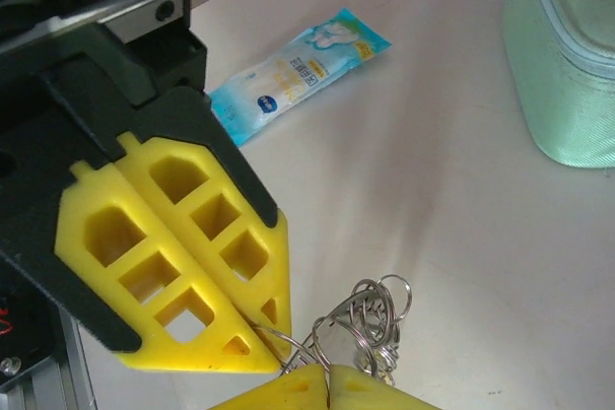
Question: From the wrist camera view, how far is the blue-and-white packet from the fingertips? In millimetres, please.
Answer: roughly 368 mm

